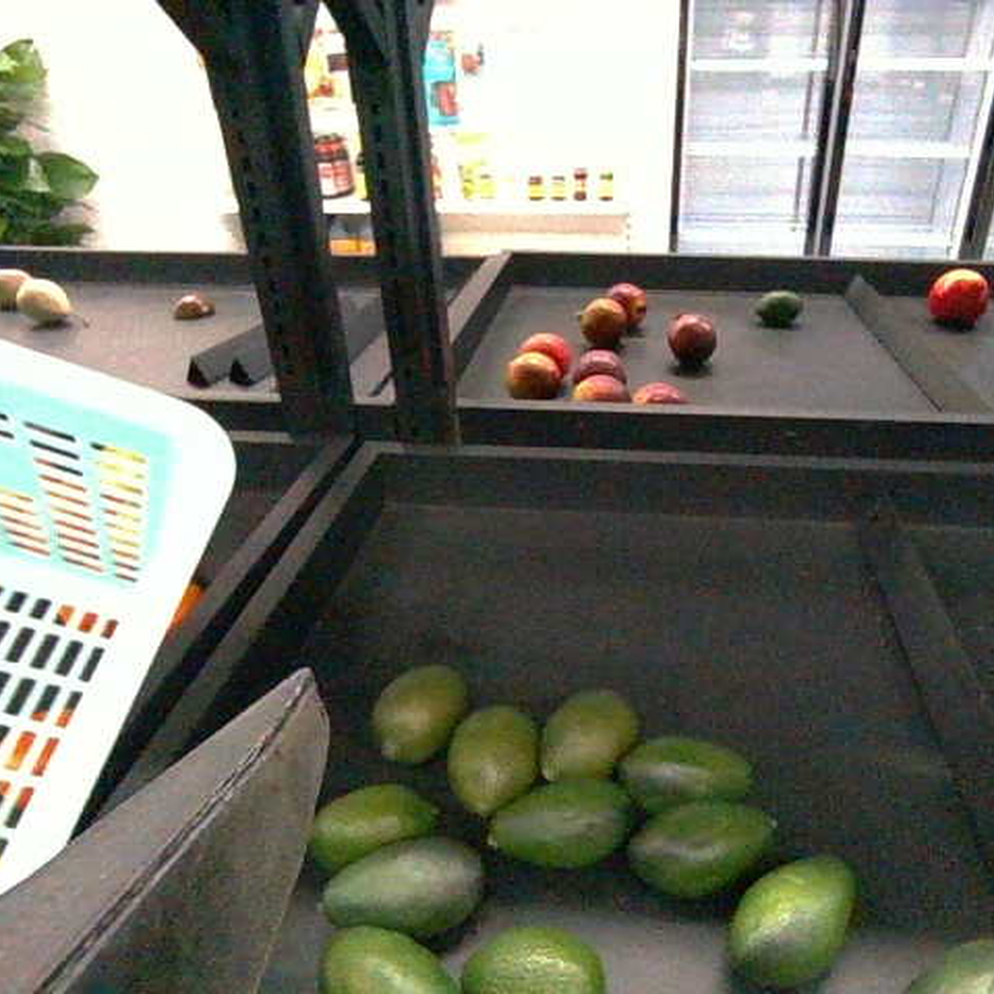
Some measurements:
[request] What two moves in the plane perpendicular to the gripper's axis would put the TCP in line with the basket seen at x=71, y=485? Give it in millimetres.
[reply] Left by 260 mm; down by 123 mm
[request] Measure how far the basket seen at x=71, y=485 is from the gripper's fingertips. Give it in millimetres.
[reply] Approx. 400 mm
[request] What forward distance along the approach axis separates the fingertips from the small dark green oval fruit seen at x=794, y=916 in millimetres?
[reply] Approx. 214 mm
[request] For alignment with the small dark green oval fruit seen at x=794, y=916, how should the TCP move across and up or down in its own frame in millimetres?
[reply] Right by 114 mm; down by 370 mm
